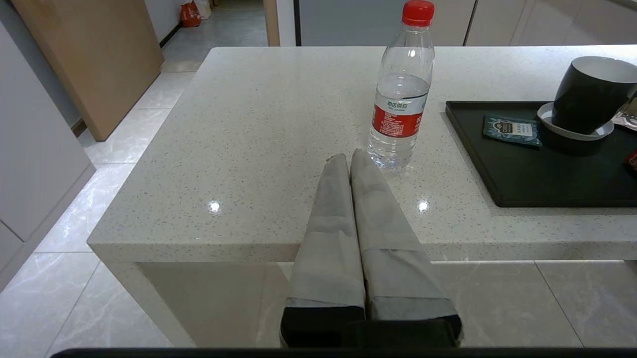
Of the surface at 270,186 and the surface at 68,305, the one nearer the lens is the surface at 270,186.
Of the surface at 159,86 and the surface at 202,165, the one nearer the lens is the surface at 202,165.
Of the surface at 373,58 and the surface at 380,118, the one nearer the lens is the surface at 380,118.
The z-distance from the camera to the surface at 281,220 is 15.6 in.
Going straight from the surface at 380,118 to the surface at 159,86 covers 90.9 in.
